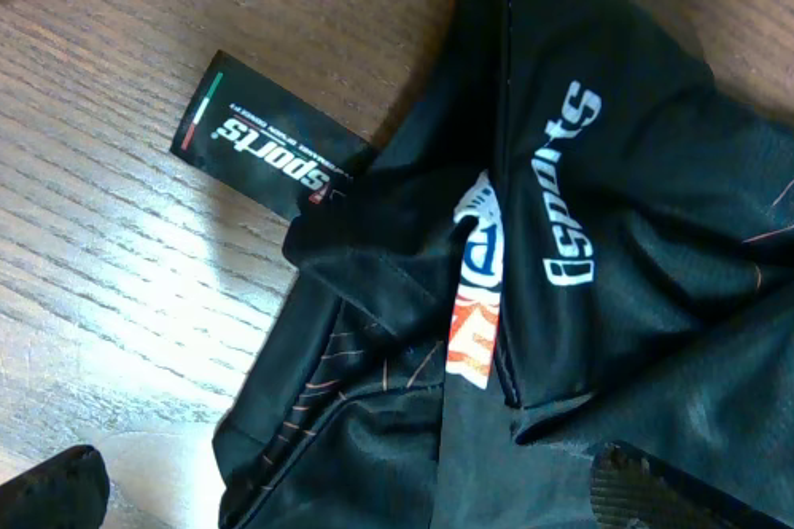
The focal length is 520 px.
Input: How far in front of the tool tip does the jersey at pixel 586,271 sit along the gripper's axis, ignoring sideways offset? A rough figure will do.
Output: 6 centimeters.
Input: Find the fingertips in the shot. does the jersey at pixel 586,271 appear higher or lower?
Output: The jersey at pixel 586,271 is higher in the shot.
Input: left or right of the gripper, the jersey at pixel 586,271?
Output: For the jersey at pixel 586,271, it's right.
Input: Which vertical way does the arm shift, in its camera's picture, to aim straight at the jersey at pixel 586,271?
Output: The gripper should go up.
